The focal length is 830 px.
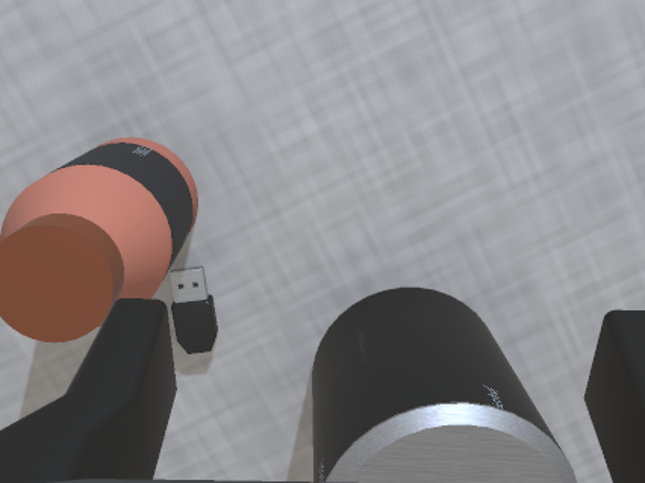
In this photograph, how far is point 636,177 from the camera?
0.307 metres

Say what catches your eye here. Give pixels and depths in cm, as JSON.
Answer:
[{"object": "can", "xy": [424, 400], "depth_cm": 21.7}, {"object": "bottle", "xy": [91, 238], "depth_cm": 20.5}, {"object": "plug", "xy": [193, 311], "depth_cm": 30.7}]

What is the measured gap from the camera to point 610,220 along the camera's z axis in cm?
31.1

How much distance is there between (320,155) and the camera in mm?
303

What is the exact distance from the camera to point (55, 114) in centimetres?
29.8

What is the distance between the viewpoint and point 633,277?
0.317 metres

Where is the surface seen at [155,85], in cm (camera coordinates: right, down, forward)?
(-5.8, -5.4, 29.6)

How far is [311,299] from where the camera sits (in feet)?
1.040

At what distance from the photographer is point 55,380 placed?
12.72 inches

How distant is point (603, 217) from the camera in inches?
12.24
